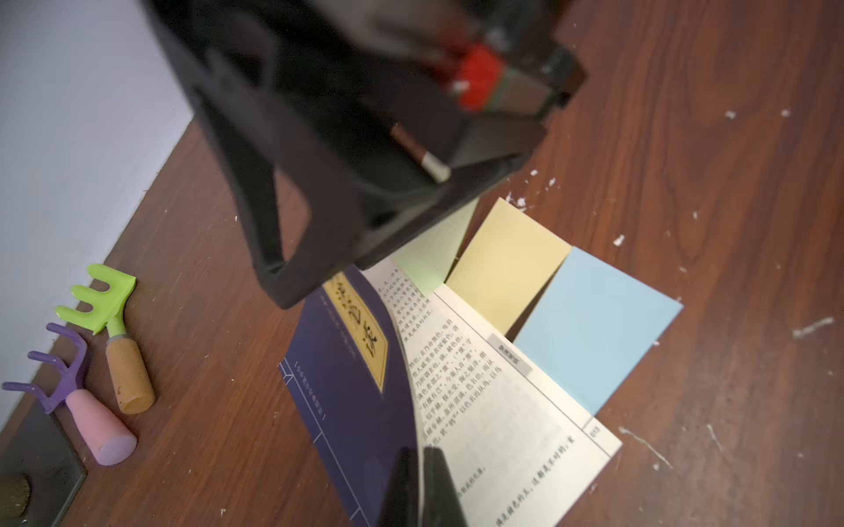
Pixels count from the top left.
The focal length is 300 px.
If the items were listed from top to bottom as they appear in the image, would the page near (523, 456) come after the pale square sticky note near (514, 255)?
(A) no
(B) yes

(B)

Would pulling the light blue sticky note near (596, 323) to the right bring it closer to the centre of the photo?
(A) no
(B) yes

(A)

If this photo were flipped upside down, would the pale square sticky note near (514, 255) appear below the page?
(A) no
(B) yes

(B)

